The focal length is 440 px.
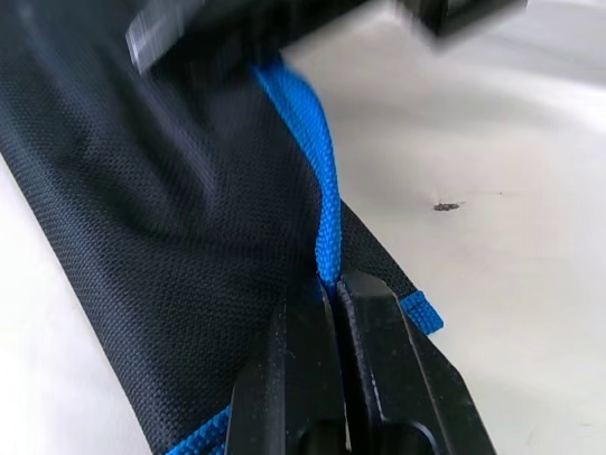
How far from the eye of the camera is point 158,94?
0.127 m

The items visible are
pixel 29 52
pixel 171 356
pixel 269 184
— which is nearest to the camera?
pixel 171 356

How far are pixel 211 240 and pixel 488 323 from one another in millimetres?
72

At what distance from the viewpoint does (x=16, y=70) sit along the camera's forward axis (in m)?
0.131

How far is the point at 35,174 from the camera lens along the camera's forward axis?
0.363 feet

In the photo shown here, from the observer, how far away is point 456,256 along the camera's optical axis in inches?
4.87

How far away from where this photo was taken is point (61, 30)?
0.466 feet

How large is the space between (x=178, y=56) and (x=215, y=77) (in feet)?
0.046

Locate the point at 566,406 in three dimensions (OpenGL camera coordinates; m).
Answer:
(0.060, -0.041, -0.101)

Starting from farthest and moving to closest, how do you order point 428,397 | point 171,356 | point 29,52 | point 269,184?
point 29,52 > point 269,184 > point 171,356 > point 428,397

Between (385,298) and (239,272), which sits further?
(239,272)

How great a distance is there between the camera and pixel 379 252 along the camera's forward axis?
0.105 metres

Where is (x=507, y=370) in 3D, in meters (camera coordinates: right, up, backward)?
(0.049, -0.034, -0.105)

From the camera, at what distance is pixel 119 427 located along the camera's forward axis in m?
0.093

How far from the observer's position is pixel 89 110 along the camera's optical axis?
0.399 feet

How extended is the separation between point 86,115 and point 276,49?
5.5 cm

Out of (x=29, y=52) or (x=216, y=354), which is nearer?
(x=216, y=354)

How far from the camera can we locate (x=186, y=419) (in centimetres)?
7.7

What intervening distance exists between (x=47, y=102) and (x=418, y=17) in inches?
4.22

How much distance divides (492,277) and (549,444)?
0.136ft

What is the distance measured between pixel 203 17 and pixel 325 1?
0.032 metres

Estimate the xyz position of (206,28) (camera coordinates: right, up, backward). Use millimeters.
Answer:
(-23, 48, -107)

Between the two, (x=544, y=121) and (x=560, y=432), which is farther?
(x=544, y=121)
